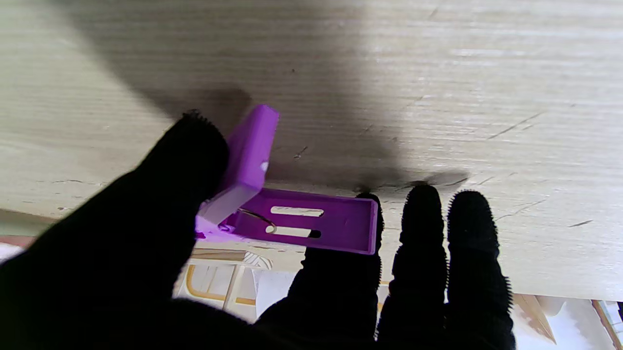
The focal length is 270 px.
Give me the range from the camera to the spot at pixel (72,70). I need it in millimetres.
87 millimetres.

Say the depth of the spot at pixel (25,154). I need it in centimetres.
15.1 centimetres.

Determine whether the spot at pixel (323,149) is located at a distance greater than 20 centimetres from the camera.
Nope.

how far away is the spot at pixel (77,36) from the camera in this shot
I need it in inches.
2.9 inches.

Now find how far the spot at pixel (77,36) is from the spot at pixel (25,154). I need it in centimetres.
13.0 centimetres.

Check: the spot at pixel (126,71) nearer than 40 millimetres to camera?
Nope.

